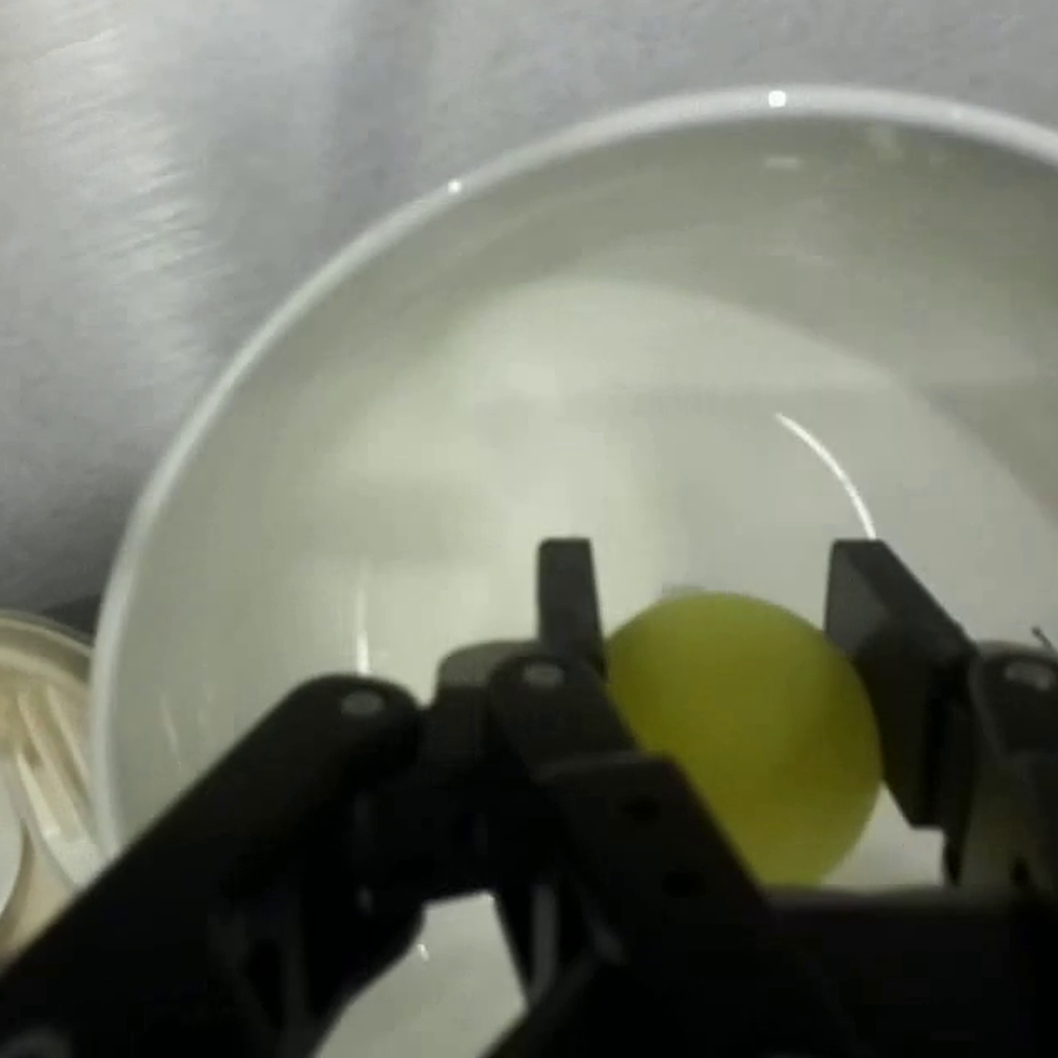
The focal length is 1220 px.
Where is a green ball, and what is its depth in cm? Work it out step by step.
Pixel: (737, 692)
Edges: (660, 602), (860, 833)
Size in pixels = sqrt((860 - 660)^2 + (833 - 602)^2) = 306 px
Actual size ≈ 3.7 cm
Depth = focal length * actual size / size in pixels = 1220 * 3.7 / 306 = 14.8 cm
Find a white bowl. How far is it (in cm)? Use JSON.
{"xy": [783, 320], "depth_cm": 20.7}
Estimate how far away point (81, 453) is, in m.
0.230
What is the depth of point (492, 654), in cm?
14.2
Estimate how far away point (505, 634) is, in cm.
23.0
